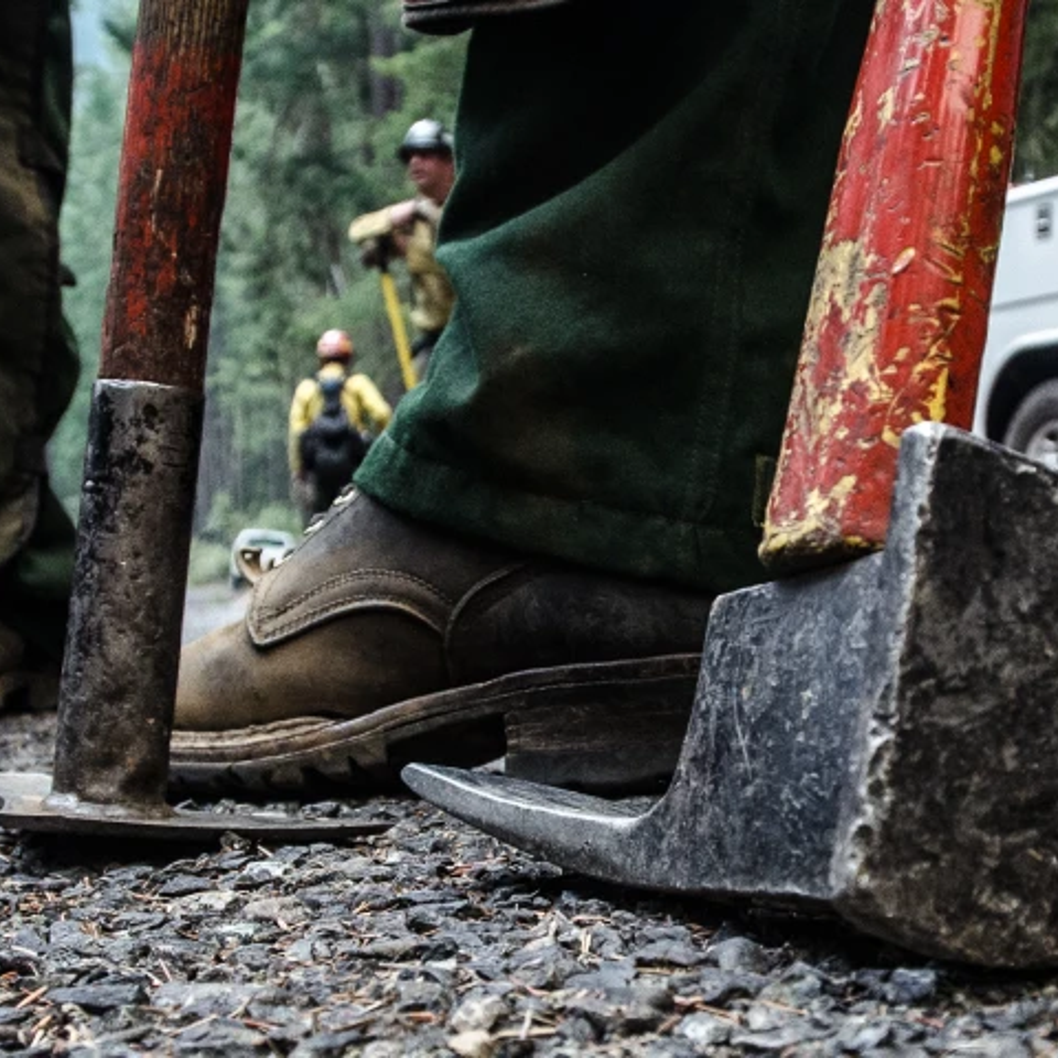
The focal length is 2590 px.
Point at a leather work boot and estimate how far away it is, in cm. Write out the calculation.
Position in the image: (435, 666)
Edges: (179, 675), (695, 657)
Span in the image = √((695 - 179)² + (675 - 657)²) = 516 px
Physical span ≈ 24.8 cm
Distance from the camera = focal length × physical span / span in the image = 2590 × 24.8 / 516 = 124.5 cm
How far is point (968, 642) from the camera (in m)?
0.858
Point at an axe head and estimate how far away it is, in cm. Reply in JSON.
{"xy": [909, 724], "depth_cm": 85.2}
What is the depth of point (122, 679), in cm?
113.1
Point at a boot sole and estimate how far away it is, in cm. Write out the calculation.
Position in the image: (466, 735)
Edges: (170, 765), (691, 708)
Span in the image = √((691 - 170)² + (765 - 708)²) = 524 px
Physical span ≈ 25.0 cm
Distance from the camera = focal length × physical span / span in the image = 2590 × 25.0 / 524 = 123.6 cm
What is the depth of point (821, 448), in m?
0.895
